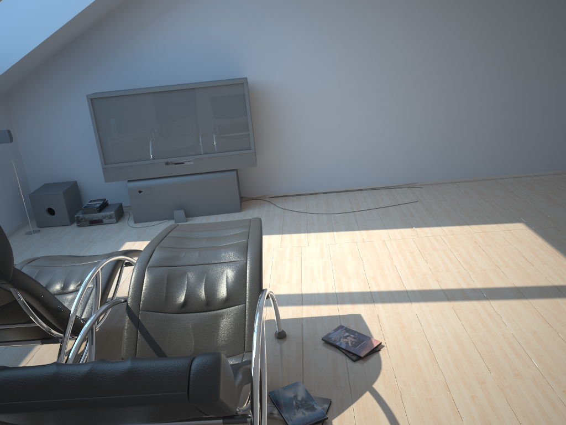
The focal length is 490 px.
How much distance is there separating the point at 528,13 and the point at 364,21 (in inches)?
68.5

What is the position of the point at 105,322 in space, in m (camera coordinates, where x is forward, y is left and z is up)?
(3.50, 1.26, -0.78)

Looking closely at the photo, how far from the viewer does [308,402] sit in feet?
8.13

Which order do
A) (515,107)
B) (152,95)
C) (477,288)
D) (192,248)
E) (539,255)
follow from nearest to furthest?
(192,248), (477,288), (539,255), (152,95), (515,107)

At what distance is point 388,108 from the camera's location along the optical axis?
561 cm

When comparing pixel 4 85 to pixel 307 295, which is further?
pixel 4 85

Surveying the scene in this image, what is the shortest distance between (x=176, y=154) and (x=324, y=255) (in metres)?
2.16

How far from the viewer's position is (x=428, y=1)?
5235 millimetres

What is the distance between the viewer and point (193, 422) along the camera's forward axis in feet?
5.73

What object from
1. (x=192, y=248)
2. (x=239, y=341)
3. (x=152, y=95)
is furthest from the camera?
(x=152, y=95)

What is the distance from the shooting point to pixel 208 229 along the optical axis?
10.3 ft

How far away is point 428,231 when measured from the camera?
4.52m

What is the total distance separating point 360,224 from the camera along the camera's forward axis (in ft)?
15.9

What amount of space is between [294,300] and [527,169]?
12.4ft

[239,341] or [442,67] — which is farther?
[442,67]

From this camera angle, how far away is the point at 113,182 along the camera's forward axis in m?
6.00

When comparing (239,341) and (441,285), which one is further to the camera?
(441,285)

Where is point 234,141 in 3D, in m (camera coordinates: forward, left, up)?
(5.37, 0.54, 0.78)

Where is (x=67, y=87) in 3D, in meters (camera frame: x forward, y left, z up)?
(5.64, 2.48, 1.44)

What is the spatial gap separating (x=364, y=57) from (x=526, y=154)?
2.22 m

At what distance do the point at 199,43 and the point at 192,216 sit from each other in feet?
6.31

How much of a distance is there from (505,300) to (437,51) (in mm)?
3188

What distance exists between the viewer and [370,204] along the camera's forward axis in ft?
17.7
